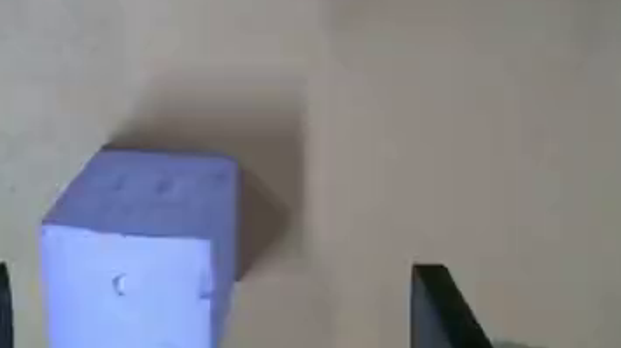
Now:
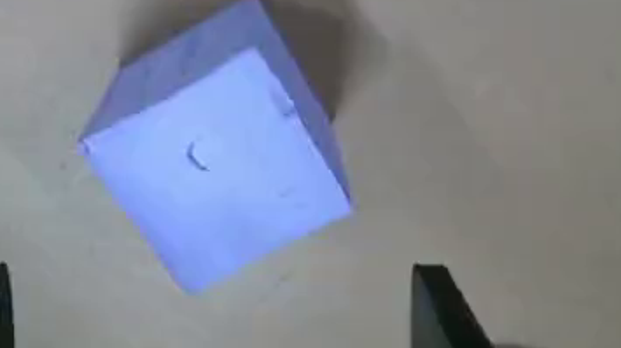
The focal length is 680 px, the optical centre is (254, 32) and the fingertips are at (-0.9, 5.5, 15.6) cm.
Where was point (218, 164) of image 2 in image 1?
[132, 298]
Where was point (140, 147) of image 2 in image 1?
[82, 257]
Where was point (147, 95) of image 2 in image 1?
[109, 215]
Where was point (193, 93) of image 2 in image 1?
[143, 242]
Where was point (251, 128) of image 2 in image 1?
[170, 290]
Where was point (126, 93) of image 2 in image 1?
[94, 196]
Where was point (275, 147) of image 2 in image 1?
[179, 314]
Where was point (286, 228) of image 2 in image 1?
out of view
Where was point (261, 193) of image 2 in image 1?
[150, 336]
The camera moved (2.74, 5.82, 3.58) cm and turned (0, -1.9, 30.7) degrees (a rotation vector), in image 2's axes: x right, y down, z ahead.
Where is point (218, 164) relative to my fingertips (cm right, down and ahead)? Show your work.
Same point in image 1: (132, 298)
Lens distortion: small
Without the rotation = (132, 298) rotated by (0, 1.9, -30.7) degrees = (306, 317)
Shift in y = 317 - 164 = 153 px
Pixels from centre = 317 - 32 = 285 px
Depth = (focal length · move down - pixels from centre · move ahead) / shift = (680 · 5.82 - 285 · 3.58) / 153 = (3957.6 - 1020.3) / 153 = 2937.3 / 153 = 19.2 cm
Right of the camera = (x - centre x) · depth / focal length = (218 - 254) · 19.2 / 680 = -1.0 cm
Down from the camera = (y - centre y) · depth / focal length = (164 - 32) · 19.2 / 680 = 3.7 cm
Offset = (right, down, depth) - fingertips = (-1.0, 3.7, 19.2) - (-0.9, 5.5, 15.6) = (-0.1, -1.8, 3.6) cm
If I closed now, would that point be between the fingertips? no
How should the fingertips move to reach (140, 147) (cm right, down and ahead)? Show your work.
Same point in image 1: (82, 257)
Lens distortion: small
Without the rotation = (82, 257) rotated by (0, 1.9, -30.7) degrees = (243, 306)
Shift in y = 306 - 147 = 159 px
Pixels from centre = 306 - 32 = 274 px
Depth = (focal length · move down - pixels from centre · move ahead) / shift = (680 · 5.82 - 274 · 3.58) / 159 = (3957.6 - 980.92) / 159 = 2976.68 / 159 = 18.7 cm
Right of the camera = (x - centre x) · depth / focal length = (140 - 254) · 18.7 / 680 = -3.1 cm
Down from the camera = (y - centre y) · depth / focal length = (147 - 32) · 18.7 / 680 = 3.2 cm
Offset = (right, down, depth) - fingertips = (-3.1, 3.2, 18.7) - (-0.9, 5.5, 15.6) = (-2.2, -2.3, 3.1) cm
If I closed now, would that point be between the fingertips? no
